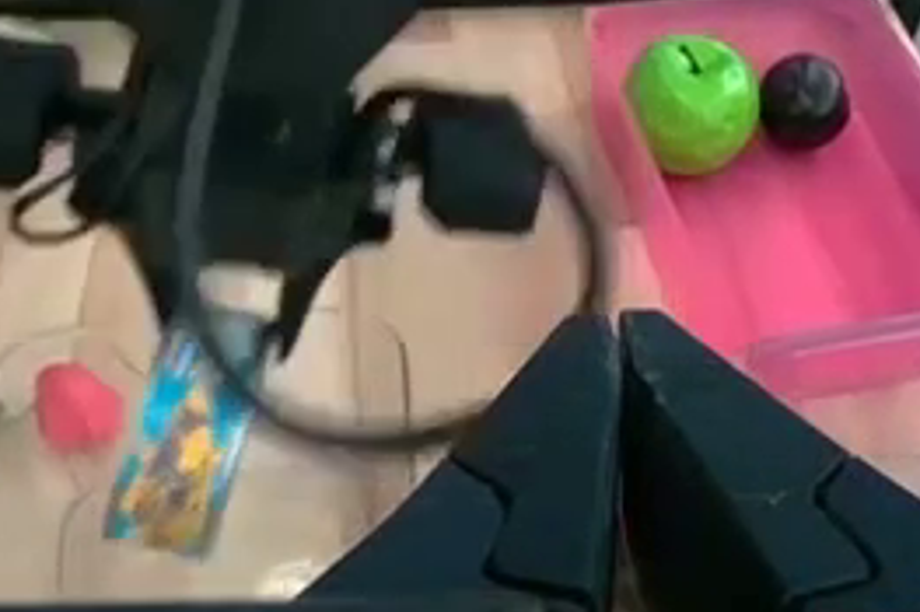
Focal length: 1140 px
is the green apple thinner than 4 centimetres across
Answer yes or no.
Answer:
No.
